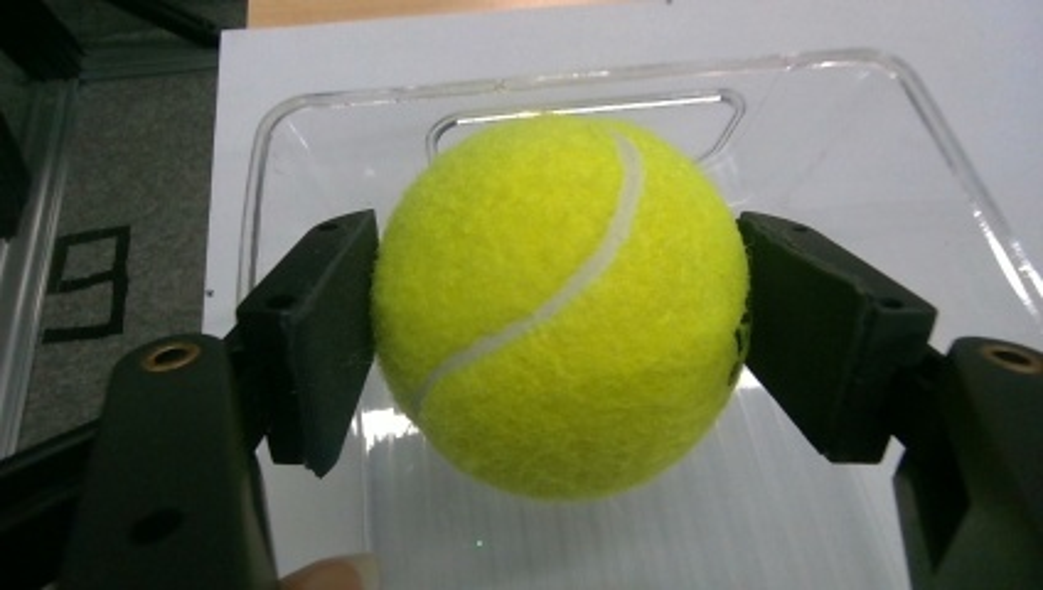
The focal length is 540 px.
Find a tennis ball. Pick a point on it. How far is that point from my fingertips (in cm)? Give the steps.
Where the fingertips would meet: at (544, 271), depth ~ 10.8 cm
Tennis ball: at (559, 276), depth ~ 7.9 cm
Ahead = object depth - fingertip depth = 7.9 - 10.8 = -2.9 cm
Right of the fingertips ~ 0.1 cm
Down from the fingertips ~ 0.2 cm
Total distance = sqrt(ahead**2 + right**2 + down**2) = sqrt((-2.9)**2 + 0.1**2 + 0.2**2) = 2.9 cm
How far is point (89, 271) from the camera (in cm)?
93.0
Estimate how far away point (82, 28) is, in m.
1.16
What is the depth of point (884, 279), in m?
0.08
